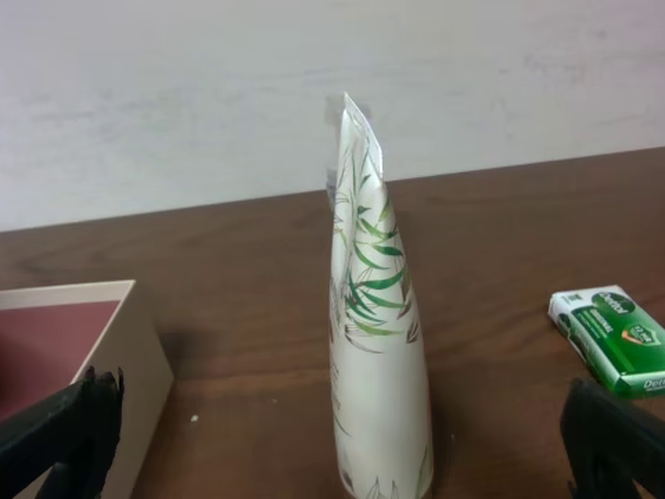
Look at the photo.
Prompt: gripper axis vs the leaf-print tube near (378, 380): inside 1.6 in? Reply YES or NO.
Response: NO

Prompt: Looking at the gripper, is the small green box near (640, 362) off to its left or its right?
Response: Right

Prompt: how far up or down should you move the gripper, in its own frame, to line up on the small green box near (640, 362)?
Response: 4.2 in down

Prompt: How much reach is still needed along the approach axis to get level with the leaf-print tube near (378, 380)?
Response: 2.7 in

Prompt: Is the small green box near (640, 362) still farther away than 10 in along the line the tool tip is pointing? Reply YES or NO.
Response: NO

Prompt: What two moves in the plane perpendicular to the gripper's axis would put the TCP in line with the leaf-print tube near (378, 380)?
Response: 0.6 in right and 2.0 in down

